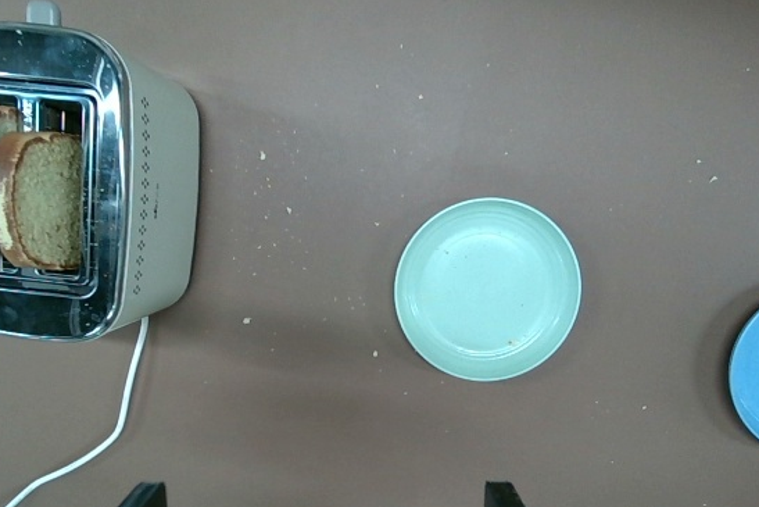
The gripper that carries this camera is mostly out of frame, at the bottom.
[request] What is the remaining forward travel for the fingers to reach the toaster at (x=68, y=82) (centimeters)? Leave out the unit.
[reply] 26.0
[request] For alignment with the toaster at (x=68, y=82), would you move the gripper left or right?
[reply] left
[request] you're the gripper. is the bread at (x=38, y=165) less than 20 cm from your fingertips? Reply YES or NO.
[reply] NO.
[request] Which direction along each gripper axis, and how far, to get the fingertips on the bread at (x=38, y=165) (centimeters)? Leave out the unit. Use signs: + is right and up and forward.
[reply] [-22.9, 13.3, 24.3]
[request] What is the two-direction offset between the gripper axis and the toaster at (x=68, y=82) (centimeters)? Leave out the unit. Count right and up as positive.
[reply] [-21.3, 19.8]
